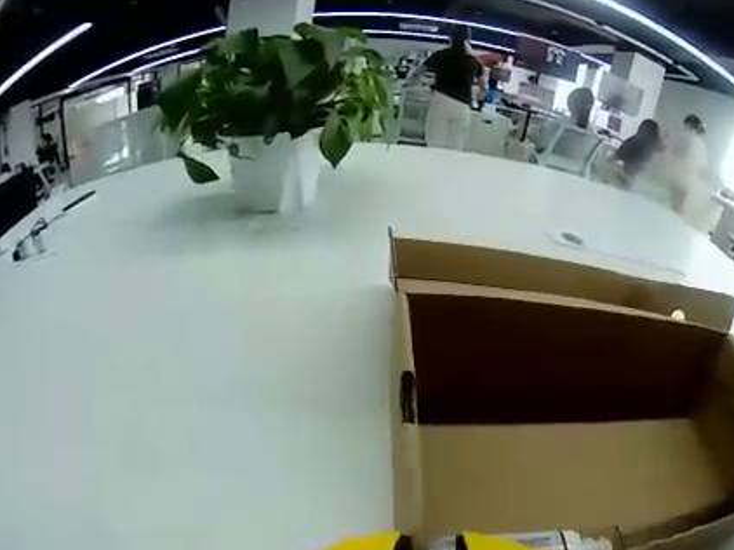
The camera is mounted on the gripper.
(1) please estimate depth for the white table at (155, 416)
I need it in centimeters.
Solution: 23.7 centimeters.
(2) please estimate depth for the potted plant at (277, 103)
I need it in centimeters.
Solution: 42.3 centimeters.
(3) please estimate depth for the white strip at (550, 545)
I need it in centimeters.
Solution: 12.8 centimeters.
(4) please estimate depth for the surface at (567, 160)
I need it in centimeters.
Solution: 234.1 centimeters.
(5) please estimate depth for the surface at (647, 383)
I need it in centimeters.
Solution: 22.9 centimeters.
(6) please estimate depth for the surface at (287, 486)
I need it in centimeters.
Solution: 19.4 centimeters.
